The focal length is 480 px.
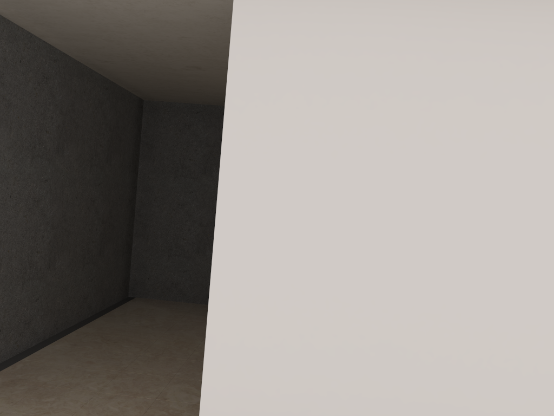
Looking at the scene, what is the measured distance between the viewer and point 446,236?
2098 millimetres

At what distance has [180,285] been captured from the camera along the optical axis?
19.9 ft

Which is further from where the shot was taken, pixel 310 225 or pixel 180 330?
pixel 180 330

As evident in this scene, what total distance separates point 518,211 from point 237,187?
1.23 metres

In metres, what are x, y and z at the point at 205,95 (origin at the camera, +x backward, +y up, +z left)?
(-5.44, 1.27, 0.81)

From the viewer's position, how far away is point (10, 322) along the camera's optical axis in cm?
369

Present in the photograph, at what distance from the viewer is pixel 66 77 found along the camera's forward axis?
419 cm

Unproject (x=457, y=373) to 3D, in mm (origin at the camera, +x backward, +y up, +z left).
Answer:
(-2103, -725, -791)

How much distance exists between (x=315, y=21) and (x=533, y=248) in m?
1.37

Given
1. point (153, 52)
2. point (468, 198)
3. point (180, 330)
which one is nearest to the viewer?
point (468, 198)

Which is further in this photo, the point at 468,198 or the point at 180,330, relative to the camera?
the point at 180,330

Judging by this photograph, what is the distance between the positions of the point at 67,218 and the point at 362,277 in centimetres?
326

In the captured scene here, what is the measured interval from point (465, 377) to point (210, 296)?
118 centimetres

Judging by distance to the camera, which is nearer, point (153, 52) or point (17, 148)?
point (17, 148)

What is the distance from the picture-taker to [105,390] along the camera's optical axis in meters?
3.29

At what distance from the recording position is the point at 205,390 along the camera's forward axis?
2190 millimetres

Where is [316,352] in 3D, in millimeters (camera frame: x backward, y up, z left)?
(-2150, -646, -178)

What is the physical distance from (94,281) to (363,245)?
12.6ft

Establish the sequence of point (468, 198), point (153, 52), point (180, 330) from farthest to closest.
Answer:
point (180, 330) → point (153, 52) → point (468, 198)

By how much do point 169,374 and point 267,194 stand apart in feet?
7.12

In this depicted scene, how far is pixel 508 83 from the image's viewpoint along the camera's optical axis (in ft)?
6.79

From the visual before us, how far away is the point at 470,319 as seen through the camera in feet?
6.88

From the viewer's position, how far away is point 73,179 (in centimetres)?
447
